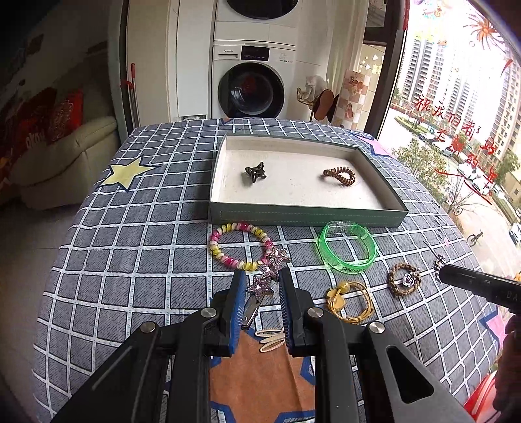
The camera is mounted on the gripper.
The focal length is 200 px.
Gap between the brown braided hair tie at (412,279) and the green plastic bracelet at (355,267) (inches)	1.1 inches
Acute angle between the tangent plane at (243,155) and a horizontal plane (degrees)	2 deg
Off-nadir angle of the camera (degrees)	47 deg
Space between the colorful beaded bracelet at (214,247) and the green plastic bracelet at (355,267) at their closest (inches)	2.1 inches
